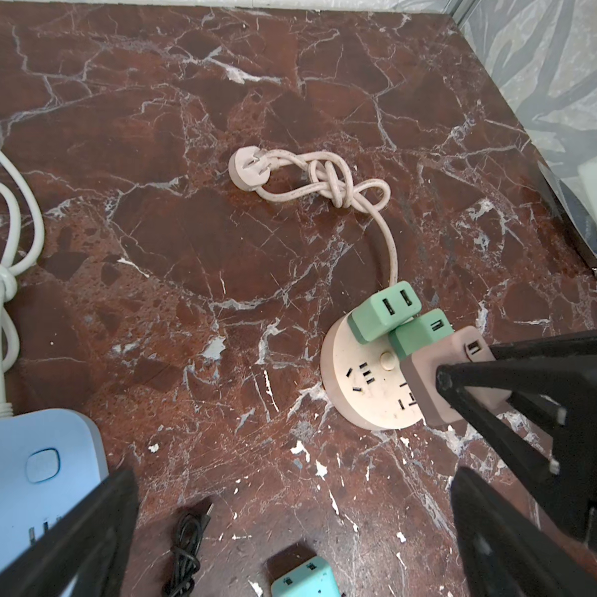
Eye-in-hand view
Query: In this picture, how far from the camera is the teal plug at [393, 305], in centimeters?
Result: 24.8
